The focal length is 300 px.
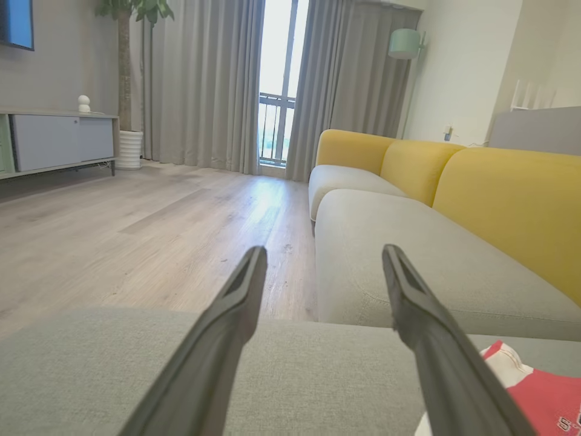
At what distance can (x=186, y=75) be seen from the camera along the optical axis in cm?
350.1

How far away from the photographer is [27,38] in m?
1.998

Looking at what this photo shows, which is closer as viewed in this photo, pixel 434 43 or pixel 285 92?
pixel 434 43

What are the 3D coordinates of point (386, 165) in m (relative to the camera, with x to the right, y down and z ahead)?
(0.841, -0.467, 2.549)

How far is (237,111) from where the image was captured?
3.556 metres

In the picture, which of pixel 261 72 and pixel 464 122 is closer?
pixel 464 122

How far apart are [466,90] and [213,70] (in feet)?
8.785

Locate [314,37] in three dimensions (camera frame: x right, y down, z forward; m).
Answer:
(0.268, -2.012, 3.336)

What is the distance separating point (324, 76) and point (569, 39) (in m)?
2.367

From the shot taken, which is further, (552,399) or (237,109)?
(237,109)

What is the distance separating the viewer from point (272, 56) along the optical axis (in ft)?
11.607

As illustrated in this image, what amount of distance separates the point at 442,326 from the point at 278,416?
0.772 ft

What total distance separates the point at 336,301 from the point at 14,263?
1247 millimetres

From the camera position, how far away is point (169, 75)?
348.0 cm

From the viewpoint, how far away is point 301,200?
2.738 metres

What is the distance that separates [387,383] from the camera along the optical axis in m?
0.290

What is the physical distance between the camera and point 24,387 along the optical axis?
26.9 cm
